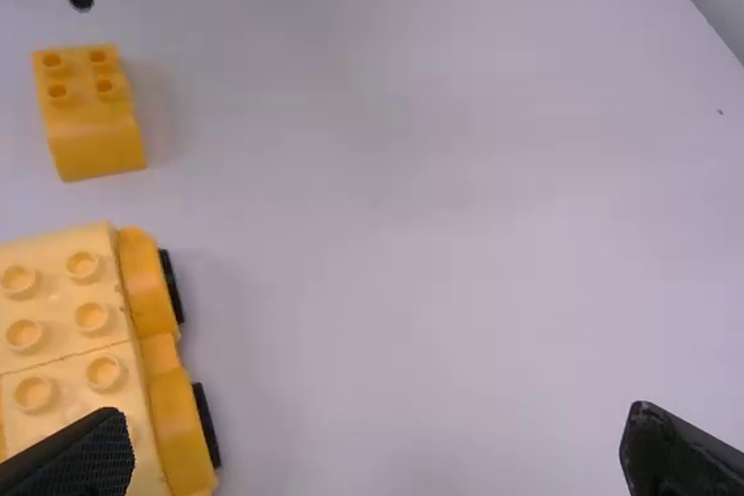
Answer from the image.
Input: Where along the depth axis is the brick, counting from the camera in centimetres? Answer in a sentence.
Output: The brick sits about 19.0 cm away.
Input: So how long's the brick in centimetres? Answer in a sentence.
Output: That's around 5.4 cm.
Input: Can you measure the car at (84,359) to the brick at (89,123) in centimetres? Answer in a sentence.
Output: It's about 9.9 cm.
